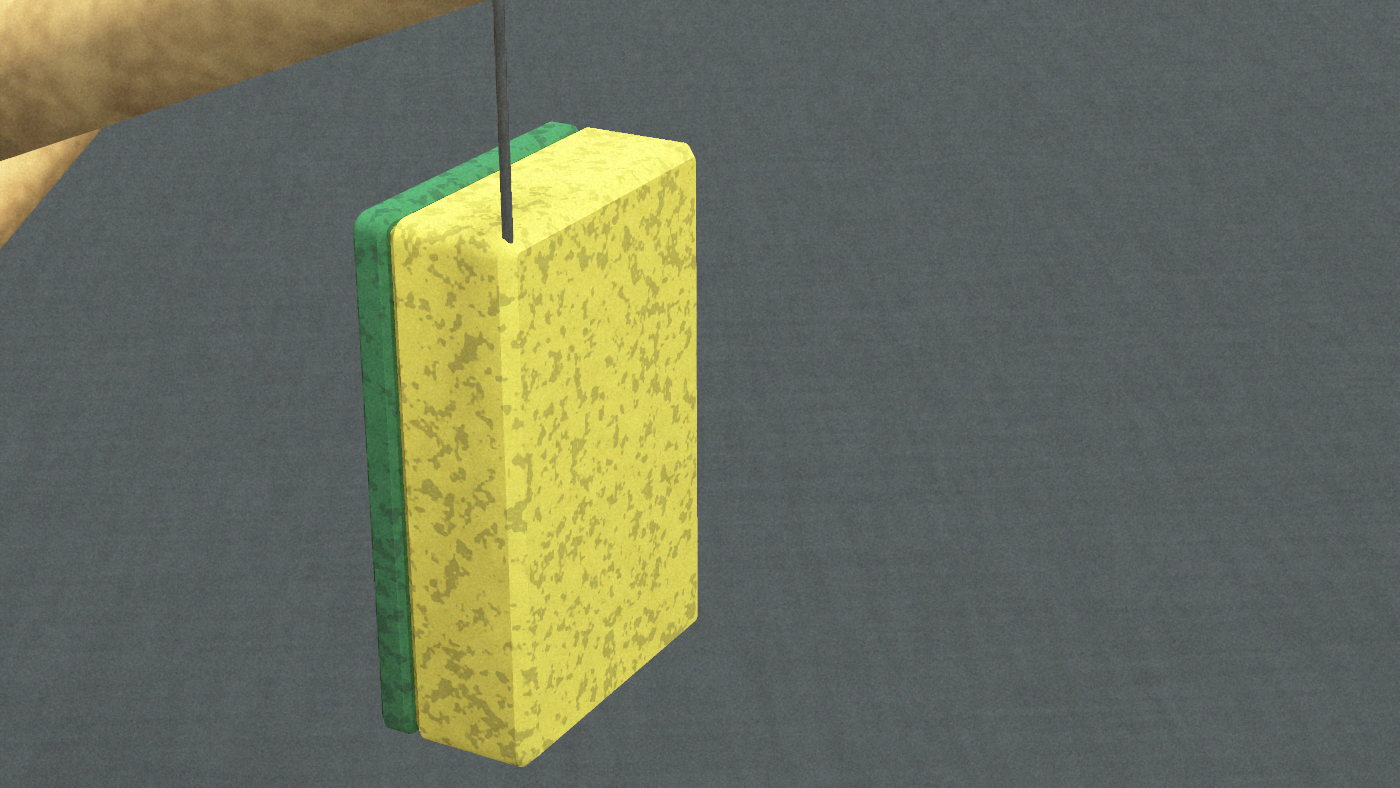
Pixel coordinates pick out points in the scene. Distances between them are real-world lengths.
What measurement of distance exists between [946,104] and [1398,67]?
0.632 ft

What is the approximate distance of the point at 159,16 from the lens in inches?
7.58

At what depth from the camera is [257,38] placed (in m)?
0.19

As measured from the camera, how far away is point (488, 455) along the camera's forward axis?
0.37 m

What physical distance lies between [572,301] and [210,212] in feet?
1.64

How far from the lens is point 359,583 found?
1.961 feet

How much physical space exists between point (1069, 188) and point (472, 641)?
1.711 feet

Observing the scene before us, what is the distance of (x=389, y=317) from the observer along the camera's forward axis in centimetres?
37.0

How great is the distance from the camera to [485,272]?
0.36 metres

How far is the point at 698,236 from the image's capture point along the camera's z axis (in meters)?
0.82

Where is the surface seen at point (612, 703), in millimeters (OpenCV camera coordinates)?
(-19, 68, 545)

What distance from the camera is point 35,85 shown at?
0.20 meters

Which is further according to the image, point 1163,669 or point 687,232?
point 1163,669

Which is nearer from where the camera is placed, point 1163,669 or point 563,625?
point 563,625

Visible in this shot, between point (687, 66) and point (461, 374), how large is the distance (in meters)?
0.66

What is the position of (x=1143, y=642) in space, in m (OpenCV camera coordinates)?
(0.101, 0.057, 0.568)

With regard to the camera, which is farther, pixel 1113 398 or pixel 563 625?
pixel 1113 398

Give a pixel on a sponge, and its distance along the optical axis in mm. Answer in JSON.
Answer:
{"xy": [530, 433], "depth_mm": 369}
